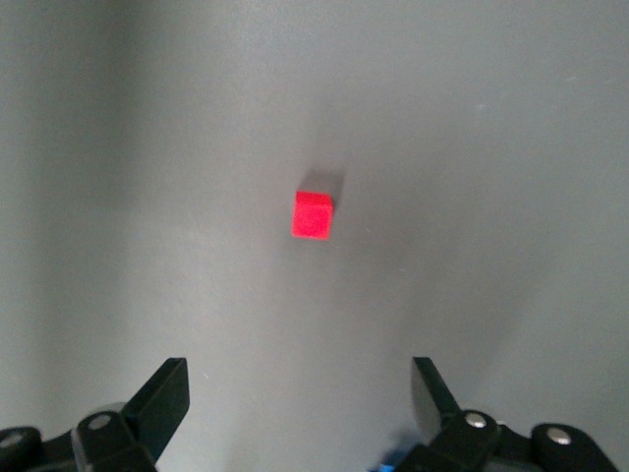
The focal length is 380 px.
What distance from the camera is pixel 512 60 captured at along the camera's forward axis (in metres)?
0.340

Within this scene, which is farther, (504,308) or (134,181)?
(504,308)

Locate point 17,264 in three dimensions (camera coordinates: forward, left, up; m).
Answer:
(0.411, 0.327, -0.029)

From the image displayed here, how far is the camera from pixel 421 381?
0.132 metres

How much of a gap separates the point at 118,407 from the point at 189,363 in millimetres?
129

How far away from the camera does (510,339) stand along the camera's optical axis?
0.477 metres

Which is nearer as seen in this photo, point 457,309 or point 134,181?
point 134,181

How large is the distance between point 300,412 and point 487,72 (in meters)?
0.465

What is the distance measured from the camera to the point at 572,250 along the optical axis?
1.391 feet

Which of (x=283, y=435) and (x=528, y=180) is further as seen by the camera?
(x=283, y=435)

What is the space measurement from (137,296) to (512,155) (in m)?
0.431

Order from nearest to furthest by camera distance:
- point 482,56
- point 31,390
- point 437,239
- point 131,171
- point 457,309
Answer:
point 482,56 → point 131,171 → point 437,239 → point 457,309 → point 31,390

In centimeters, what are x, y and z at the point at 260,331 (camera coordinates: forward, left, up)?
(46.0, 6.8, -11.4)

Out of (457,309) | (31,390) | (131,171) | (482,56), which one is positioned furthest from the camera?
(31,390)

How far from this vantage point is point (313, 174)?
38.0cm

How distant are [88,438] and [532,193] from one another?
422mm

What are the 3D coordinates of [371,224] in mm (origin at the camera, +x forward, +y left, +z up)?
(406, -57, 14)

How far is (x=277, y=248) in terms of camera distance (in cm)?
41.3

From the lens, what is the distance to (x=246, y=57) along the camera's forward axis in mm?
332

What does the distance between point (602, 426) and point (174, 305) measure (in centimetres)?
62.3

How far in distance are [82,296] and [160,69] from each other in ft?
0.888

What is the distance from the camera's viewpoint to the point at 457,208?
1.313 feet

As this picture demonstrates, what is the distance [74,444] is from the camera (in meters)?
0.098
